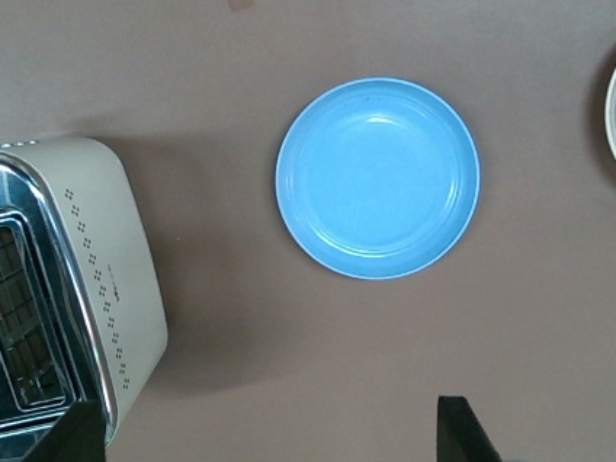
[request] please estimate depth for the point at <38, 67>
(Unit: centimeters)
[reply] 54.8 centimeters
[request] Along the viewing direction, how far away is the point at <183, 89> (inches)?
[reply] 21.8 inches
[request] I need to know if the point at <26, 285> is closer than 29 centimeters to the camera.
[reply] No
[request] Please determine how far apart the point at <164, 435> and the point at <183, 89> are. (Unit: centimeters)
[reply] 37.8 centimeters
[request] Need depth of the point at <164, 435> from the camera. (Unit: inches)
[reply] 25.1 inches
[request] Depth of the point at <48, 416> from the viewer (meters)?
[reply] 0.430 meters
